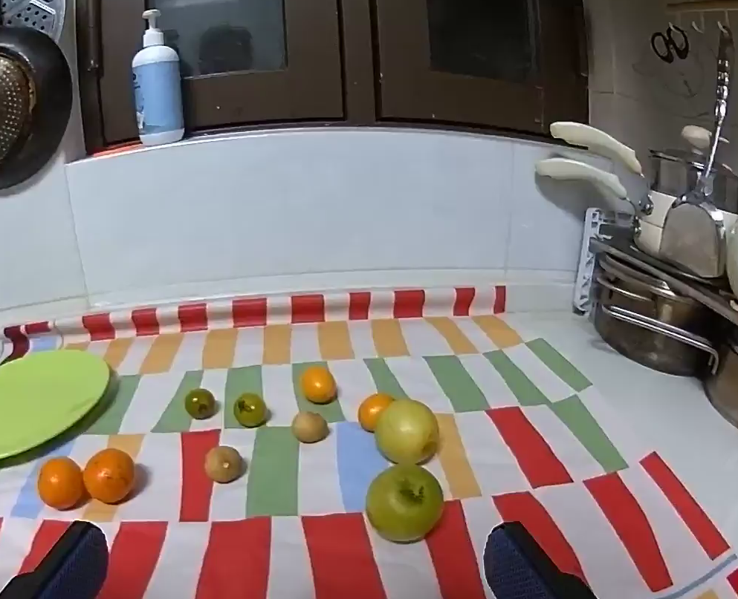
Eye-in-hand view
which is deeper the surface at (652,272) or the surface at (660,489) Of the surface at (652,272) and the surface at (660,489), the one with the larger depth is the surface at (652,272).
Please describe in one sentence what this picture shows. The picture shows a kitchen counter covered with a colourful patterned cloth, on which several round fruits and a plate are arranged, with a pump bottle on a ledge behind and cookware on a rack to the right.
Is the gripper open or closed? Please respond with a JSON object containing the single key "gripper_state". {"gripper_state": "open"}
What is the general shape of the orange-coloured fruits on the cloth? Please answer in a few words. Round, roughly spherical.
